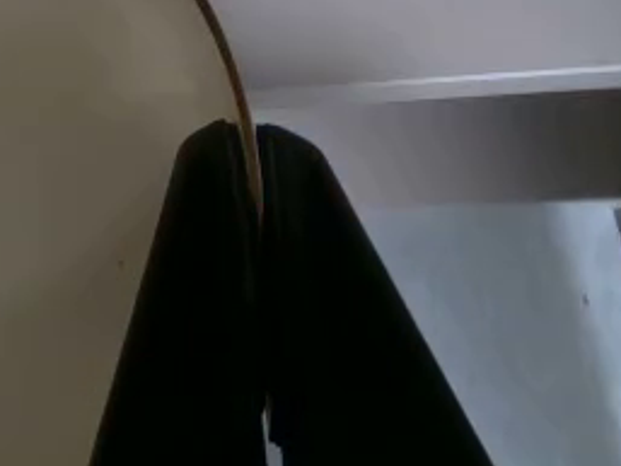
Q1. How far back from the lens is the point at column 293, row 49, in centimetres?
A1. Approximately 18 cm.

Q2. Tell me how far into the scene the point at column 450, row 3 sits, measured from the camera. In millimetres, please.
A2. Close to 178 mm.

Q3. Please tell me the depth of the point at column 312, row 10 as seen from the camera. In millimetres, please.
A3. About 178 mm from the camera.

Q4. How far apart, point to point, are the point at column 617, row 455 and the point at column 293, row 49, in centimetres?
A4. It comes to 50 cm.

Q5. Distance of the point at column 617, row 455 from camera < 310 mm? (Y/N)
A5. N.

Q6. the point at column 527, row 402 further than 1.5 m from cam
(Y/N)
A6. N.

